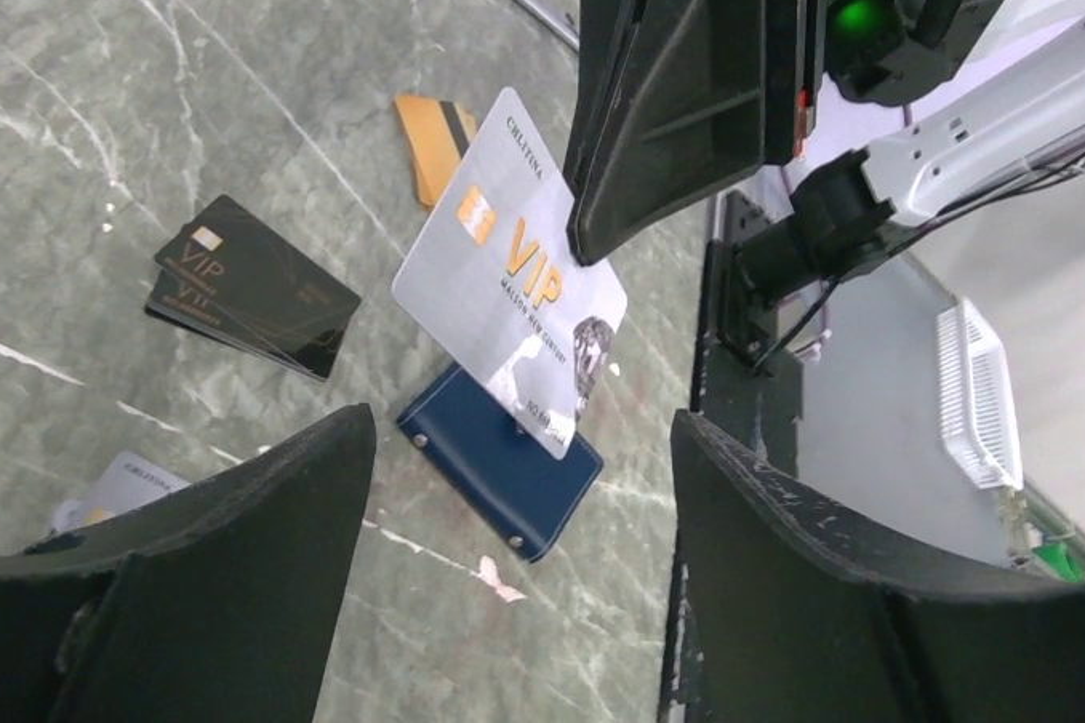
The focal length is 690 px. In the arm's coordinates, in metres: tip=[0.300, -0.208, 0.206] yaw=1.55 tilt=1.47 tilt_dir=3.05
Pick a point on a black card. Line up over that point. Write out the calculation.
Black card: at (247, 290)
Where the gripper would land: (259, 585)
Error right in the image: about -0.038 m
Error up in the image: about 0.128 m
Image right, in the arm's axes = (cos(yaw), sin(yaw)) = (cos(1.55), sin(1.55)) = (0.021, 1.000)
Image up, in the arm's axes = (-sin(yaw), cos(yaw)) = (-1.000, 0.021)
Move = error right * image right + error up * image up = -0.038 * (0.021, 1.000) + 0.128 * (-1.000, 0.021) = (-0.129, -0.035) m
Target = tip + move = (0.300, -0.208) + (-0.129, -0.035) = (0.171, -0.243) m
Distance to move = sqrt((-0.129)^2 + (-0.035)^2) = 0.134 m
Lined up already (within 0.02 m)? 0.134 >= 0.02, so no
